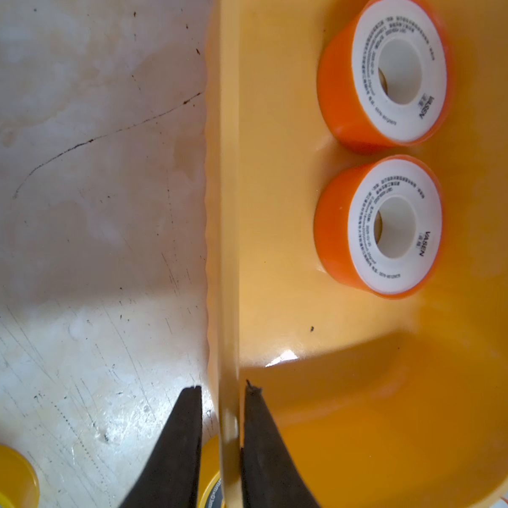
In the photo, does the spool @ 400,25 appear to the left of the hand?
no

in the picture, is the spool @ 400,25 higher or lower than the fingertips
In the picture, the spool @ 400,25 appears higher than the fingertips.

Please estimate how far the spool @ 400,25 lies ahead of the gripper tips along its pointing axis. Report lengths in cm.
To be level with the spool @ 400,25, the gripper must still advance 11.3 cm.

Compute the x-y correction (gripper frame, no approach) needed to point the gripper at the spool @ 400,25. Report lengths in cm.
The sideways and vertical offset from the gripper's axis to the spool @ 400,25 is 9.4 cm right and 11.7 cm up.

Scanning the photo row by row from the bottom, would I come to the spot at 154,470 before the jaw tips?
Yes.

